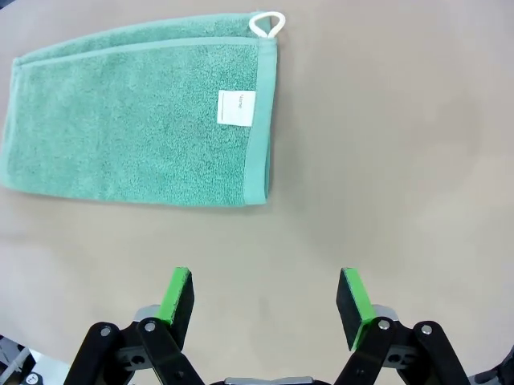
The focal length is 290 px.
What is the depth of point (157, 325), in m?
0.098
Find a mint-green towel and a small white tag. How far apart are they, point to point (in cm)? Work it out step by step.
Mint-green towel: pixel (116, 110), depth ≈ 26.1 cm
Small white tag: pixel (236, 104), depth ≈ 25.3 cm
Difference in the image plane ≈ 12.3 cm
Depth difference = 26.1 − 25.3 = 0.8 cm
Straight-line distance = √(difference in the image plane² + depth difference²) = √(12.3² + 0.8²) = 12.3 cm
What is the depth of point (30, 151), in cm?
27.9
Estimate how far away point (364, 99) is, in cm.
24.5
